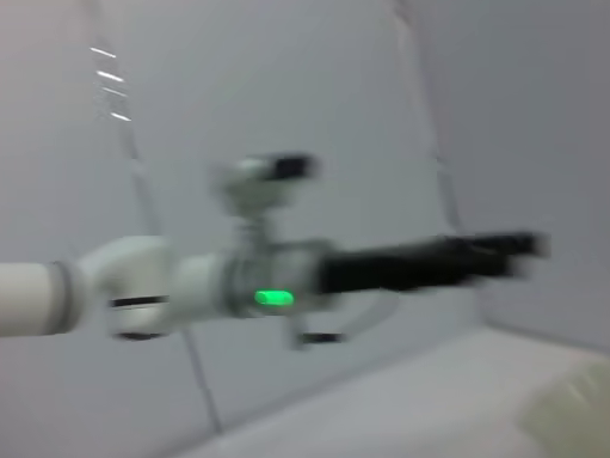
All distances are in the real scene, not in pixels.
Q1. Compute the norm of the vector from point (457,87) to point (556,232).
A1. Roughly 23.2 cm.

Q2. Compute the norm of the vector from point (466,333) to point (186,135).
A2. Roughly 48.0 cm.

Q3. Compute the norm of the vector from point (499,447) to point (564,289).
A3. Roughly 24.9 cm.

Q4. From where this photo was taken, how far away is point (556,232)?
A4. Roughly 84.6 cm.

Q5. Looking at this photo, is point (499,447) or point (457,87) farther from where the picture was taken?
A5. Point (457,87).

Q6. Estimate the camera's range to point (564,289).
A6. Roughly 86.8 cm.

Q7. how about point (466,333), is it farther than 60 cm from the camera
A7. Yes.

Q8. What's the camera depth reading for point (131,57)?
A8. Roughly 90.5 cm.

